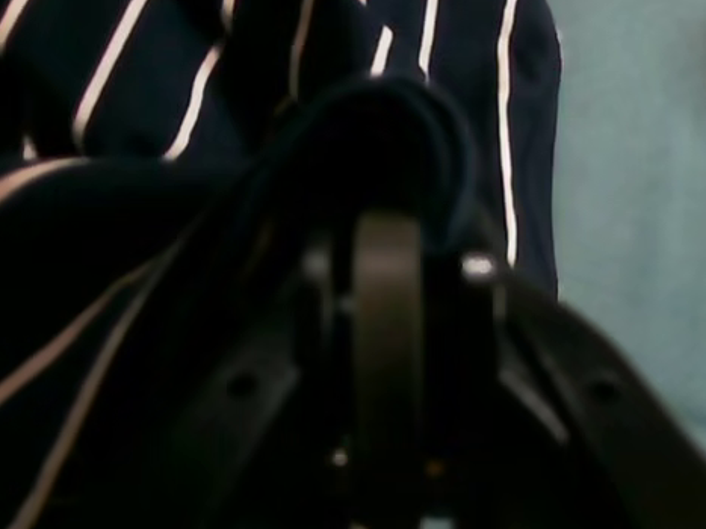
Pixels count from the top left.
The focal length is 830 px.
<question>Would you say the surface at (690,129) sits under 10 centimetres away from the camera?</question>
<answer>No</answer>
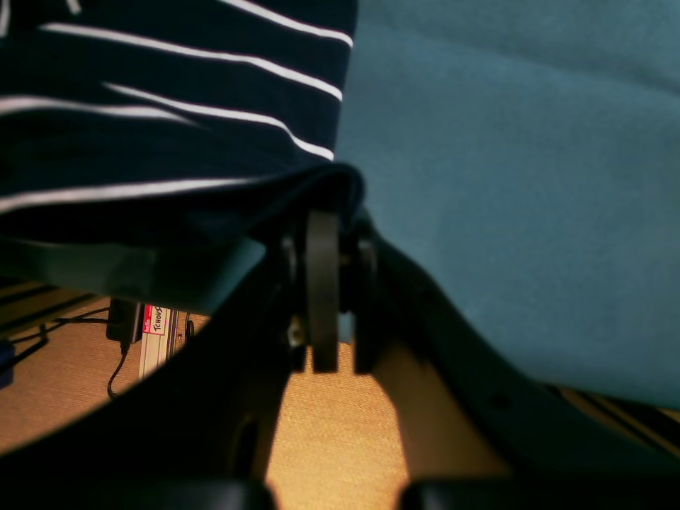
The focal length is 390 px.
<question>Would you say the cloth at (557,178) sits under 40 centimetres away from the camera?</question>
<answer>Yes</answer>
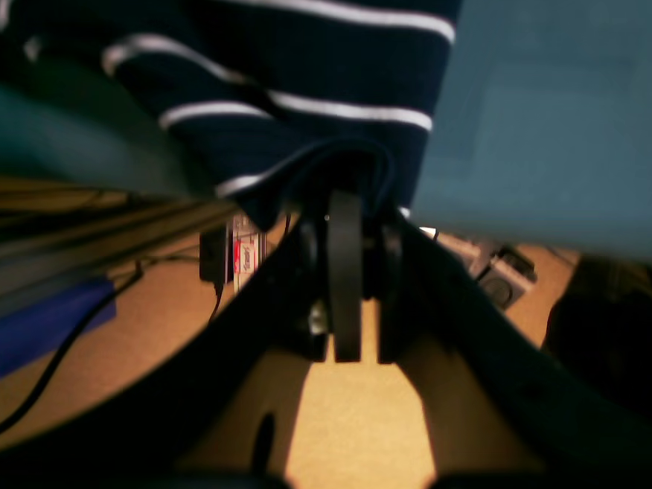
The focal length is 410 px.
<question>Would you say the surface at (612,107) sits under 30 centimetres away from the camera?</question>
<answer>Yes</answer>
